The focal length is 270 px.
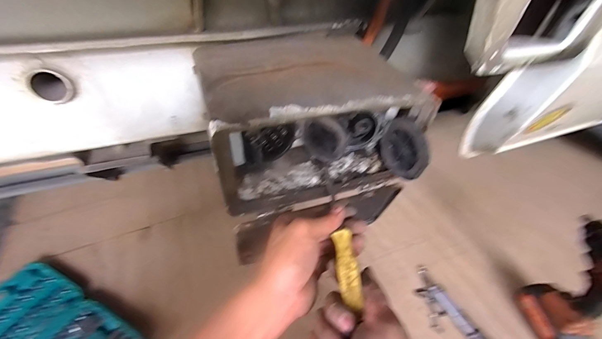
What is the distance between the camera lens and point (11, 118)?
0.33m

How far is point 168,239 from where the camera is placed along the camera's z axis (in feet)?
2.46

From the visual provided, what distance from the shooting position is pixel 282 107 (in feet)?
0.85

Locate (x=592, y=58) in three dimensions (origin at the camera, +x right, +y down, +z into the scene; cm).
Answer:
(36.1, -13.7, 34.0)

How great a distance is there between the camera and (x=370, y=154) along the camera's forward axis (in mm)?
414

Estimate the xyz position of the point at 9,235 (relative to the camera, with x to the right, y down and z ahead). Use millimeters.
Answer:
(-789, 179, 743)

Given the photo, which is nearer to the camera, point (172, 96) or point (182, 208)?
point (172, 96)

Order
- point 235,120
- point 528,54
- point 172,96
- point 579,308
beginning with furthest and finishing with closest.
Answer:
point 579,308 → point 172,96 → point 528,54 → point 235,120

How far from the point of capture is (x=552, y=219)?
0.83m

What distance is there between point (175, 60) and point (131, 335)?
0.55m

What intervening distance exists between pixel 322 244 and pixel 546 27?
0.40 m

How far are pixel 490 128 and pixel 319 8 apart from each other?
1.171ft

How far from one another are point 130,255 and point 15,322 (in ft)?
0.75

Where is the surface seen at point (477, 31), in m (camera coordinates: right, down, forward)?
(0.170, -0.133, 0.265)

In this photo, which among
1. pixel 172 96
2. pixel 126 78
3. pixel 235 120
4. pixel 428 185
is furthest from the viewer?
pixel 428 185

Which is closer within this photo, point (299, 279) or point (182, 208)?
point (299, 279)

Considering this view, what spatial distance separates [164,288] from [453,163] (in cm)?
88.9

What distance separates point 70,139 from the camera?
374mm

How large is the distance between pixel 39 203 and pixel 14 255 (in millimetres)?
145

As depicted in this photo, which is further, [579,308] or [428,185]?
[428,185]

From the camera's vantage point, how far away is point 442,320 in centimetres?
61.0

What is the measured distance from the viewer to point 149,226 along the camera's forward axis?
0.79 m

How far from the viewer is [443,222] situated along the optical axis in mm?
829
